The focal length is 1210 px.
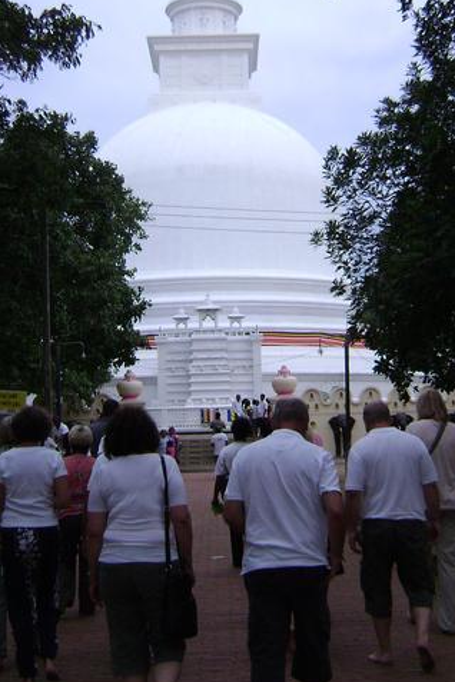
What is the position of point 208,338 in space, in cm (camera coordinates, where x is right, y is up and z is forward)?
(-69, 10, 4361)

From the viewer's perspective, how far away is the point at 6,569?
772 centimetres

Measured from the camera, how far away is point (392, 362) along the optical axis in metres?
20.7

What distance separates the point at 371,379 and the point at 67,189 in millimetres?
28434

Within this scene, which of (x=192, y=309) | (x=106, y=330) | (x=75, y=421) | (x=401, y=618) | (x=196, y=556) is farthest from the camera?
(x=192, y=309)

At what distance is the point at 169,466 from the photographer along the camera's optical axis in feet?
21.2

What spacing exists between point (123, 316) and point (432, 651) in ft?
82.0

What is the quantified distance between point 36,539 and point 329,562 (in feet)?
6.70

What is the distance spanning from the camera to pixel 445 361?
18161mm

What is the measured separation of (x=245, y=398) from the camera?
41973 millimetres

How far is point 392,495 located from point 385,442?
0.35 metres

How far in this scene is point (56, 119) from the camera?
16409 millimetres

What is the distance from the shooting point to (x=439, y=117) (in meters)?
12.5

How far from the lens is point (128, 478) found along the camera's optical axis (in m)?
6.42

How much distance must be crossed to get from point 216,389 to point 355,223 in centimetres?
2298

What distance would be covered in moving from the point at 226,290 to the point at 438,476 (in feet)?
135

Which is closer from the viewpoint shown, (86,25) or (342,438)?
(86,25)

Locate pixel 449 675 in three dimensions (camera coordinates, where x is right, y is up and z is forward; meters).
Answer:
(1.44, -2.16, 7.80)

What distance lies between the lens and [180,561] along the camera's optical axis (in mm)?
6366

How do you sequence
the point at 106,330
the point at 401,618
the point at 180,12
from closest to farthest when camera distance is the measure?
the point at 401,618
the point at 106,330
the point at 180,12

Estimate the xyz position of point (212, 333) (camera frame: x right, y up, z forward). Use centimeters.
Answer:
(-54, 26, 4367)

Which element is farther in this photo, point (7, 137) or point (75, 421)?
point (75, 421)

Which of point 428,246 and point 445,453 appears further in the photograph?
point 428,246
